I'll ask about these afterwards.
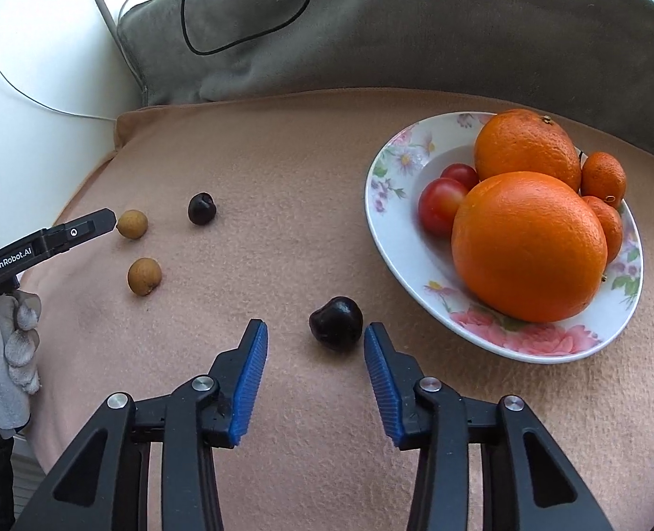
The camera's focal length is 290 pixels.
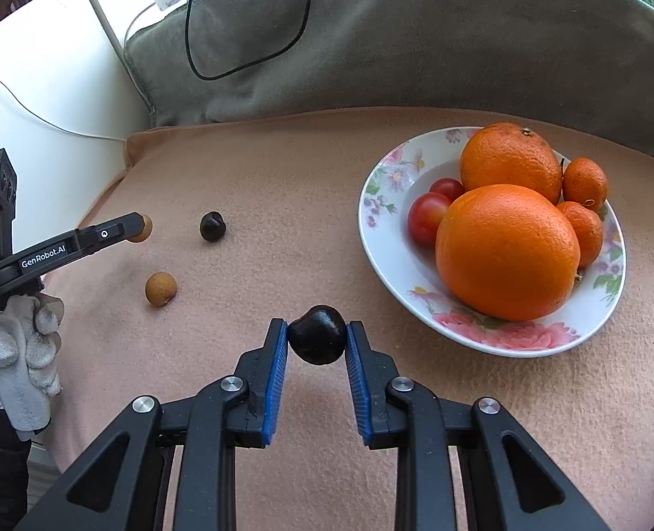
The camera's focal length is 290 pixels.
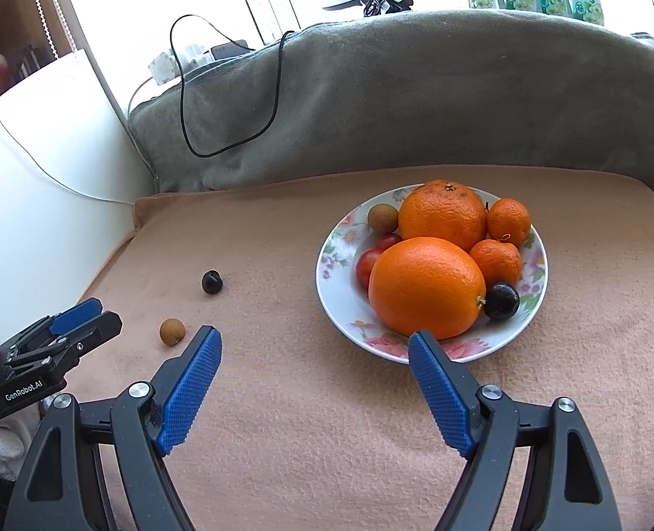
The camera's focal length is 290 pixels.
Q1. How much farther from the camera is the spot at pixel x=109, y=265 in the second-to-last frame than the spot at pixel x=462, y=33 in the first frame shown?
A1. 95 mm

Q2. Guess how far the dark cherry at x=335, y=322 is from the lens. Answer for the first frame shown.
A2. 130 mm

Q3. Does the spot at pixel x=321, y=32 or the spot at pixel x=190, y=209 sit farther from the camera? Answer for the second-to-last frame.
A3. the spot at pixel x=190, y=209

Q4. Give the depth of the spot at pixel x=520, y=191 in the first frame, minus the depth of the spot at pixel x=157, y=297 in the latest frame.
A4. -224 mm

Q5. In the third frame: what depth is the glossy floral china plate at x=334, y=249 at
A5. 248 mm

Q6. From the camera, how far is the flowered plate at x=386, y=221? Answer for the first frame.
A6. 144 mm

